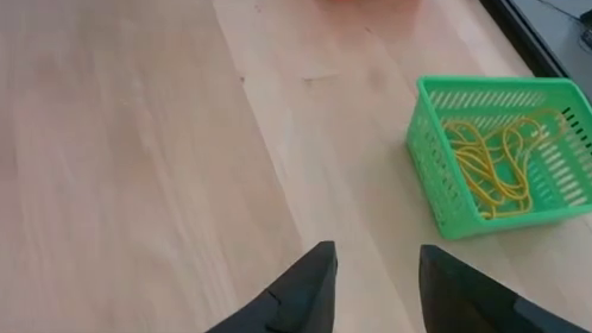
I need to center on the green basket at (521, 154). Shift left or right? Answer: right
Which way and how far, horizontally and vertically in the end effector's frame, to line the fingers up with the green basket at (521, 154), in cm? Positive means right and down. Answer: [14.2, 3.1]
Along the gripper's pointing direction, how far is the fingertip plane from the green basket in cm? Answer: 22.9
